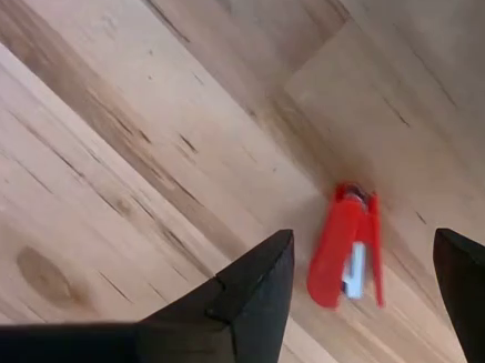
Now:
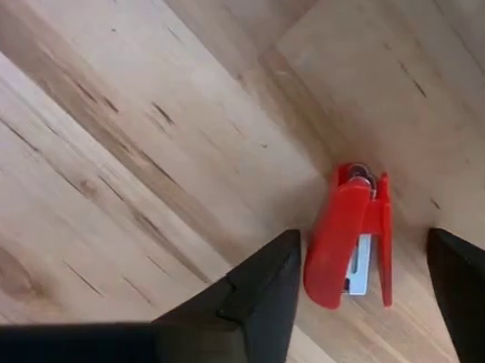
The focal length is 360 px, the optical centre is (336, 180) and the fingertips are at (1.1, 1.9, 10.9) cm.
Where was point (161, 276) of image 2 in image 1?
[183, 284]
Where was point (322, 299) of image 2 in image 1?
[323, 301]
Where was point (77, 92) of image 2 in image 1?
[117, 128]
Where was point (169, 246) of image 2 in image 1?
[191, 258]
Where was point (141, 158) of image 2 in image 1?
[169, 181]
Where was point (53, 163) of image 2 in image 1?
[95, 186]
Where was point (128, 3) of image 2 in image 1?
[162, 56]
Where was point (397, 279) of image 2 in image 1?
[389, 282]
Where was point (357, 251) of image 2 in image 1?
[352, 258]
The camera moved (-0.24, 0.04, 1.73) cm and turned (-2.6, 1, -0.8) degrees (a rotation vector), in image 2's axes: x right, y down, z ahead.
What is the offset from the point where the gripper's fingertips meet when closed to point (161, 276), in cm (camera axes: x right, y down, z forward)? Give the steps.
Match in image 1: (183, 284)
Lens distortion: small
With the camera's turn undone = (183, 284) rotated by (2.6, -1, 0.8) degrees = (176, 265)
Shift in x = 176 - 161 = 15 px
Pixels from centre = 176 - 336 = -160 px
Depth = (focal length · move right - pixels from centre · move ahead) / shift = (360 · (-0.24) - (-160) · 1.73) / 15 = (-86.4 - (-276.8)) / 15 = 190.4 / 15 = 12.7 cm
Right of the camera = (x - centre x) · depth / focal length = (161 - 336) · 12.7 / 360 = -6.2 cm
Down from the camera = (y - centre y) · depth / focal length = (276 - 180) · 12.7 / 360 = 3.4 cm
From the fingertips = (right, down, depth) - fingertips = (-6.2, 3.4, 12.7) - (1.1, 1.9, 10.9) = (-7.3, 1.5, 1.8) cm
Between the fingers? no
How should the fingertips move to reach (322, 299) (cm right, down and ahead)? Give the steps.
Match in image 1: (323, 301)
Lens distortion: small
With the camera's turn undone = (323, 301) rotated by (2.6, -1, 0.8) degrees = (315, 283)
Shift in y = 283 - 299 = -16 px
Pixels from centre = 283 - 180 = 103 px
Depth = (focal length · move down - pixels from centre · move ahead) / shift = (360 · 0.04 - 103 · 1.73) / (-16) = (14.4 - 178.19) / (-16) = -163.79 / (-16) = 10.2 cm
Right of the camera = (x - centre x) · depth / focal length = (322 - 336) · 10.2 / 360 = -0.4 cm
Down from the camera = (y - centre y) · depth / focal length = (299 - 180) · 10.2 / 360 = 3.4 cm
From the fingertips = (right, down, depth) - fingertips = (-0.4, 3.4, 10.2) - (1.1, 1.9, 10.9) = (-1.5, 1.5, -0.7) cm
Between the fingers? maybe
